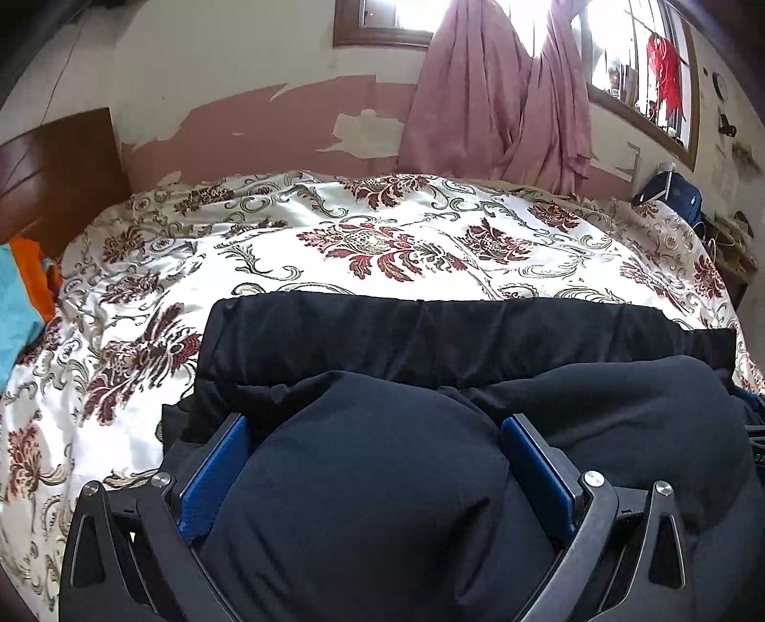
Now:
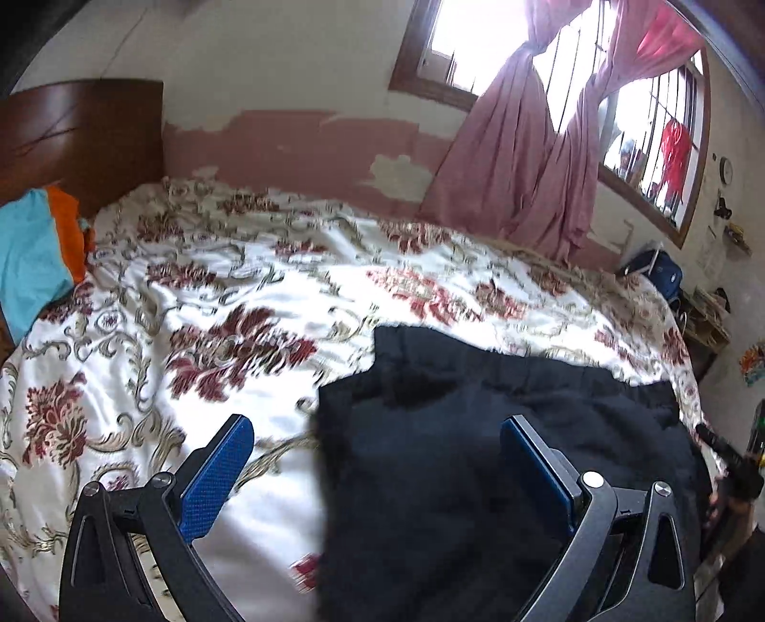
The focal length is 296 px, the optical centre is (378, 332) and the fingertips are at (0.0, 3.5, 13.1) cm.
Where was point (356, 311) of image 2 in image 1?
[266, 283]
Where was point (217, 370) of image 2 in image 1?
[119, 386]
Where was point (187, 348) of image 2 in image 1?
[105, 366]
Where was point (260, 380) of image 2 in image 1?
[143, 393]
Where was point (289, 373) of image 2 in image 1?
[170, 381]
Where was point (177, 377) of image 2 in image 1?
[89, 400]
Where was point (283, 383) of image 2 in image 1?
[161, 394]
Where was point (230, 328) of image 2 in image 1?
[147, 335]
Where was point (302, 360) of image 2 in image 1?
[184, 362]
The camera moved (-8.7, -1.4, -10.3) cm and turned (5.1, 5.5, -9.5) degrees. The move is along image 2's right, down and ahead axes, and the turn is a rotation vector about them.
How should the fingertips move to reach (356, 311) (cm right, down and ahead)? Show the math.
Same point in image 1: (266, 283)
Lens distortion: small
With the camera's turn undone = (266, 283) rotated by (-5.1, -5.5, 9.5) degrees = (242, 288)
Shift in x = 242 - 356 = -114 px
Pixels from centre = 242 - 378 = -136 px
Depth = (focal length · move right - pixels from centre · move ahead) / shift = (296 · (-8.7) - (-136) · (-10.3)) / (-114) = (-2575.2 - 1400.8) / (-114) = -3976 / (-114) = 34.9 cm
Right of the camera = (x - centre x) · depth / focal length = (356 - 378) · 34.9 / 296 = -2.6 cm
Down from the camera = (y - centre y) · depth / focal length = (311 - 332) · 34.9 / 296 = -2.5 cm
From the fingertips = (right, down, depth) - fingertips = (-2.6, -2.5, 34.9) - (0.0, 3.5, 13.1) = (-2.6, -6.0, 21.8) cm
Between the fingers? no
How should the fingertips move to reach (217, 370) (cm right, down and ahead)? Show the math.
Same point in image 1: (119, 386)
Lens distortion: too large to triangulate
Depth ≈ 25.0 cm
Right of the camera ≈ -15.3 cm
Down from the camera ≈ 3.6 cm
From the fingertips = (right, down, depth) - fingertips = (-15.3, 3.6, 25.0) - (0.0, 3.5, 13.1) = (-15.3, 0.1, 11.9) cm
Between the fingers? no
